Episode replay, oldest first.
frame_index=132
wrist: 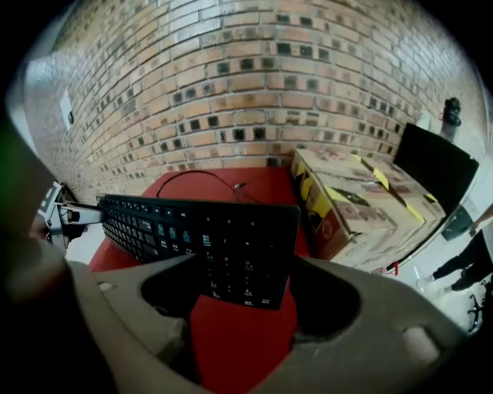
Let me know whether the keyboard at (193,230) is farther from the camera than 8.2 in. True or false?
false
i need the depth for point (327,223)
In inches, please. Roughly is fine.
8 in.
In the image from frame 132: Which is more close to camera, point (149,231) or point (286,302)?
Point (149,231), I think.
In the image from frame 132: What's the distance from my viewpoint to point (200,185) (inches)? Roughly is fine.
Roughly 16 in.
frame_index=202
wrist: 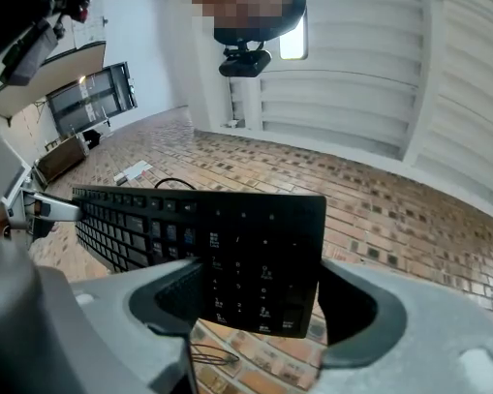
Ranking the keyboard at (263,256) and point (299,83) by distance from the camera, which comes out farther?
Looks like point (299,83).
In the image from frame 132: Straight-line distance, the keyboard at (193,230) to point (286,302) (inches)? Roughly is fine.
Best guess: 7 in.
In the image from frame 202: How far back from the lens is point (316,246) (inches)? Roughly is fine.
It's about 4 in away.
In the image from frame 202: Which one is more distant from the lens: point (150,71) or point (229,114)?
Point (150,71) is the farther one.
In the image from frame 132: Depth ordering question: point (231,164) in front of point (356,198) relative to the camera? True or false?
false
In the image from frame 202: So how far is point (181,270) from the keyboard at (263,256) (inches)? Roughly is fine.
Best guess: 2 in.
